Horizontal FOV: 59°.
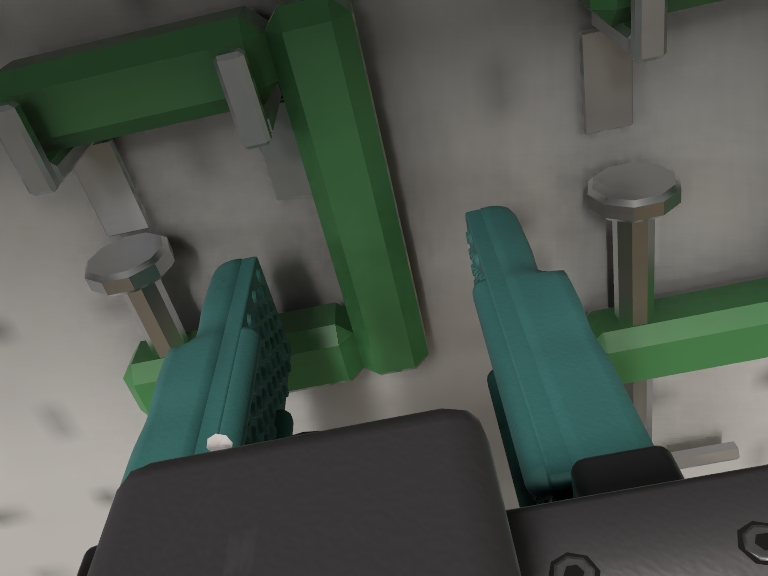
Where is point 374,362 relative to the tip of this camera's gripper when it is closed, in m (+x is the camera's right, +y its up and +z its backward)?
(0.000, -0.021, -0.022)

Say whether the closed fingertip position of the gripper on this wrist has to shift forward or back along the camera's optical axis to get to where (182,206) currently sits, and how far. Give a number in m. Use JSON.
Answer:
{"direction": "forward", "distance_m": 0.019}

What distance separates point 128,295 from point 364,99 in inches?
3.05

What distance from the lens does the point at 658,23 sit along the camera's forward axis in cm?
12.8

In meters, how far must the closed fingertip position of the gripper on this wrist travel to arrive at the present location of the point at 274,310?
0.024

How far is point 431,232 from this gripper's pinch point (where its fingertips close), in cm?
3.4

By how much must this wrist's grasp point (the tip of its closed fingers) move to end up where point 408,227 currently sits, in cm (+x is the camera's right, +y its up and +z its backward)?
(0.9, 1.5, -2.6)

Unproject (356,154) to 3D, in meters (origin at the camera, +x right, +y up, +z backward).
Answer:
(-0.006, 0.029, -0.148)

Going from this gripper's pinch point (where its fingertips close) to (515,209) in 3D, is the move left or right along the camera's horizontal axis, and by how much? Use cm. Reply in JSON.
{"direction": "right", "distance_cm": 3.8}

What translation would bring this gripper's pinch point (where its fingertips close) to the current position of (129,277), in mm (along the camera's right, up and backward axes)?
(-57, 2, -2)

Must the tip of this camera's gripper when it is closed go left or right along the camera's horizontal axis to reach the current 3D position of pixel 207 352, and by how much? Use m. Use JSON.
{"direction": "left", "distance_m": 0.029}

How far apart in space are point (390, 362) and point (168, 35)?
0.309 ft

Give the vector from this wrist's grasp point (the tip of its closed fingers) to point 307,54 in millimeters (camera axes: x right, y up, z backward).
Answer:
(-13, 46, 23)

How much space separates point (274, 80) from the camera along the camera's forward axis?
0.141 m

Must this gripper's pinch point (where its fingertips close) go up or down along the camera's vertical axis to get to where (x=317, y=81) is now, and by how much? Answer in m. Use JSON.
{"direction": "up", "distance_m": 0.041}

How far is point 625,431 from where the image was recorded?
0.293 feet

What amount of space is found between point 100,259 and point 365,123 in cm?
7.6

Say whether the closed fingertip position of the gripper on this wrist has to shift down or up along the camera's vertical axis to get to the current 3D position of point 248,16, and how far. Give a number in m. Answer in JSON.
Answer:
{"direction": "up", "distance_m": 0.054}

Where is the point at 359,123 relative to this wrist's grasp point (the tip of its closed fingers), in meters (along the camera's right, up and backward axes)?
(-0.003, 0.034, 0.014)

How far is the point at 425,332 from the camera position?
8.03 inches
